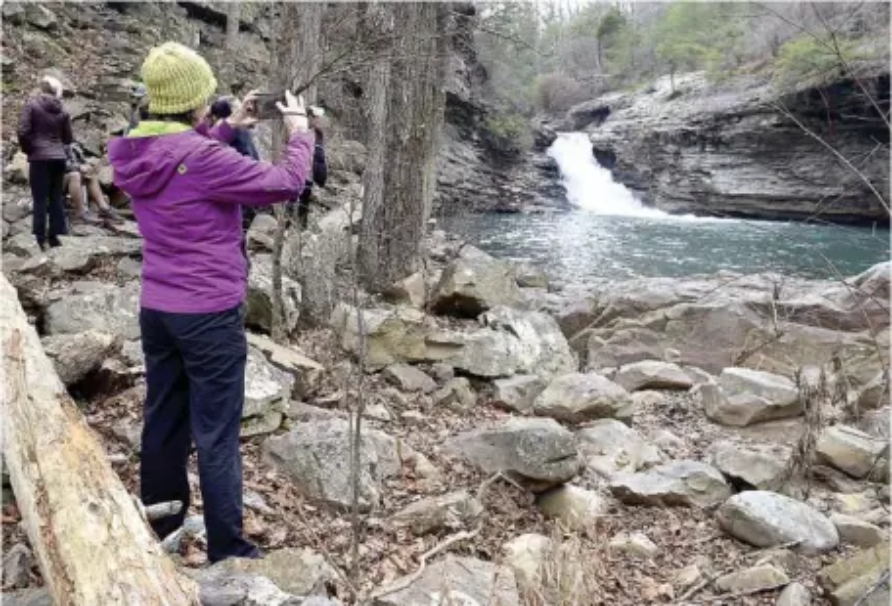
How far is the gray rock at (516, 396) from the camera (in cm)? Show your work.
Endpoints: (492, 384), (546, 384)
True size ≈ 40.3 cm
Size in the image = 546 − 492 = 54 px
Focal length ≈ 820 px
Depth = focal length × true size / size in the image = 820 × 40.3 / 54 = 612.0 cm
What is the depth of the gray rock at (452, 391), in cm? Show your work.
Endpoints: (432, 396), (476, 396)
True size ≈ 32.0 cm
Size in the image = 476 − 432 = 44 px
Depth = focal length × true size / size in the image = 820 × 32.0 / 44 = 596.4 cm
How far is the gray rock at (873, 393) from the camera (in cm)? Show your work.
Endpoints: (880, 373), (880, 406)
True size ≈ 26.4 cm
Size in the image = 406 − 373 = 33 px
Depth = focal length × true size / size in the image = 820 × 26.4 / 33 = 656.0 cm
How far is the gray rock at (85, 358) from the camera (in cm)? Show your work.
Endpoints: (57, 373), (117, 338)
True size ≈ 34.3 cm
Size in the image = √((117 − 57)² + (373 − 338)²) = 69 px
Depth = focal length × true size / size in the image = 820 × 34.3 / 69 = 407.6 cm
